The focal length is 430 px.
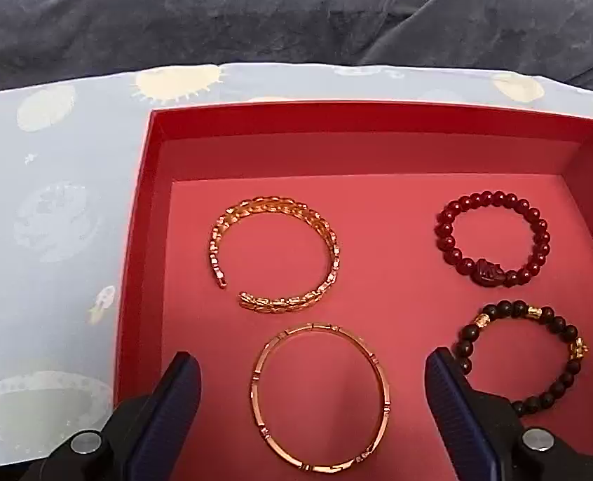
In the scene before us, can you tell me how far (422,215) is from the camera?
21.4 centimetres

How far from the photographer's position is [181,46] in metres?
0.625

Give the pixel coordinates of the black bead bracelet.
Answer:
(519,358)

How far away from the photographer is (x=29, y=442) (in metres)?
0.142

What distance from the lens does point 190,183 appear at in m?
0.216

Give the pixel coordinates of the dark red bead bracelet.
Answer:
(493, 243)

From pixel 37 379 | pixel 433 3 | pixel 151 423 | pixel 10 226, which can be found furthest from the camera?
pixel 433 3

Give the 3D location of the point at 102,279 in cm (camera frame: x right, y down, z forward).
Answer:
(-9.1, 1.8, 18.7)

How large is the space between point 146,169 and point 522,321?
182 millimetres

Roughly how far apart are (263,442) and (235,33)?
2.056 ft

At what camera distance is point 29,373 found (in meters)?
0.159

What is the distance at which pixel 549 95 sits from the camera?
0.290 metres

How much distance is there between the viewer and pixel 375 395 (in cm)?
16.4

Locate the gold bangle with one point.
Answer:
(320, 398)

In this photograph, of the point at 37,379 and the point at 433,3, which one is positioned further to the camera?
the point at 433,3

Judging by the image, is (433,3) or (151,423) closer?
(151,423)

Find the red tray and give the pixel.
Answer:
(141, 235)

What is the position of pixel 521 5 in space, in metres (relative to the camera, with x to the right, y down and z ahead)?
(0.400, -0.424, 0.616)

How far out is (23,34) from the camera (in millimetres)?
548

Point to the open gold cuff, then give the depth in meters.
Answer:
[275, 252], 0.198 meters

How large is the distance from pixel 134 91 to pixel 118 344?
0.651ft

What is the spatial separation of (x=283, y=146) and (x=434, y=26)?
58.9 cm
